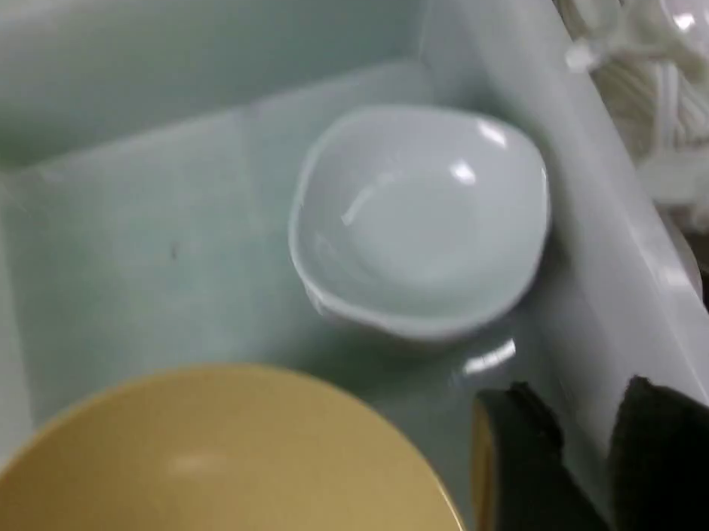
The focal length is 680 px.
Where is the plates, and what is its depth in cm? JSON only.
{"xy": [420, 222], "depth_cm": 34.9}
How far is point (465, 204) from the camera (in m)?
0.348
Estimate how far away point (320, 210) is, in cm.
34.8
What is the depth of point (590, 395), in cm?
39.8
